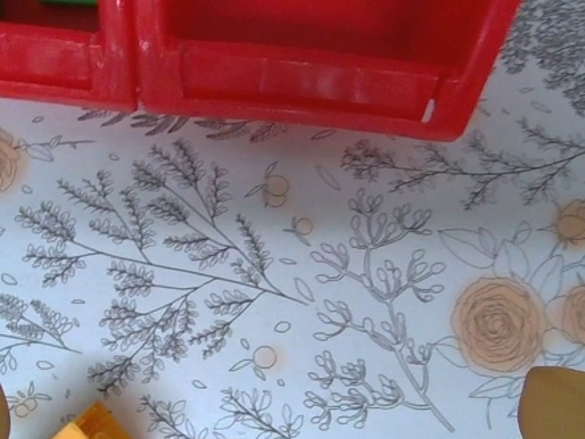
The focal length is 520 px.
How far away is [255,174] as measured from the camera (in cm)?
21.6

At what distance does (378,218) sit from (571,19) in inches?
5.11

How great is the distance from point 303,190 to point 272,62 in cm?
6.0

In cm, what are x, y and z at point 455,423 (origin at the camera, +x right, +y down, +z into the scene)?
(6.5, 8.2, 21.4)

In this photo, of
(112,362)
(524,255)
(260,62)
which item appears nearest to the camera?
(260,62)

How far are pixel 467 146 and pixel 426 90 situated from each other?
0.174 ft

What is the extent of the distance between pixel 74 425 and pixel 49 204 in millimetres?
87

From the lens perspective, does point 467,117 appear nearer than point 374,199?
Yes

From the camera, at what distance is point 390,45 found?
22.5cm

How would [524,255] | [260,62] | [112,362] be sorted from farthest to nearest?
1. [524,255]
2. [112,362]
3. [260,62]

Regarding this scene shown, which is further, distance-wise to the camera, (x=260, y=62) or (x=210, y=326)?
(x=210, y=326)

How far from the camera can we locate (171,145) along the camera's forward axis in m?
0.21

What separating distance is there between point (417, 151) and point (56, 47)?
0.485 feet

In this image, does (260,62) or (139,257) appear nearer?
(260,62)

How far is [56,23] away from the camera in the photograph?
210 mm

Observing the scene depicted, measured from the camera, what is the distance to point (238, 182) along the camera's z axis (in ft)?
0.71

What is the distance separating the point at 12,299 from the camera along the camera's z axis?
20.0 centimetres

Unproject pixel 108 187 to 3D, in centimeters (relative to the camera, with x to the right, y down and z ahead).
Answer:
(-7.6, -1.3, 20.9)

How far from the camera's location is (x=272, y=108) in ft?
0.61

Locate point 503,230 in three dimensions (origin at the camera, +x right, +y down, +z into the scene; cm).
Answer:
(8.9, 0.4, 22.5)

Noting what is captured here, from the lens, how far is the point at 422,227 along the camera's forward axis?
0.726ft

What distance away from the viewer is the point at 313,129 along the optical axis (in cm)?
22.1

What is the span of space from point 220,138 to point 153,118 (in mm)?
30
